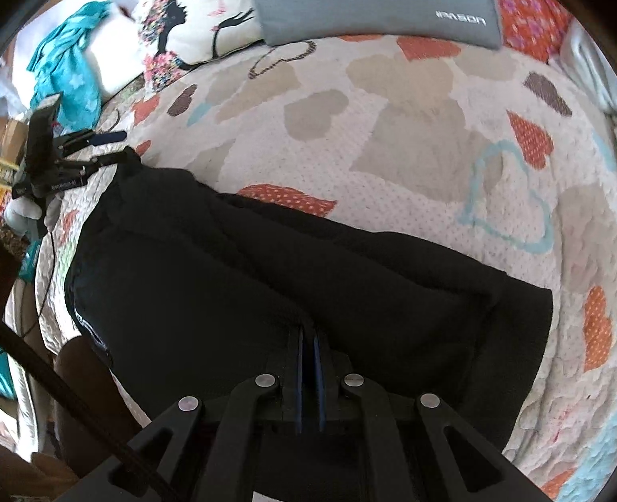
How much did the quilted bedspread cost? Can't tell from the photo.
What's the range from the camera to the surface at column 232, row 240? 16.3 cm
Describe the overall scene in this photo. A dark piece of fabric lies partly folded on a quilted bedspread patterned with hearts. Black gripper jaws reach in from the bottom edge, and another dark device is visible at the left. Pillows and a teal cloth are along the top.
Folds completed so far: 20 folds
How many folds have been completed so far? So far, 20 folds have been completed.
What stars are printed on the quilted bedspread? The large printed shapes on the bedspread are hearts, not stars.
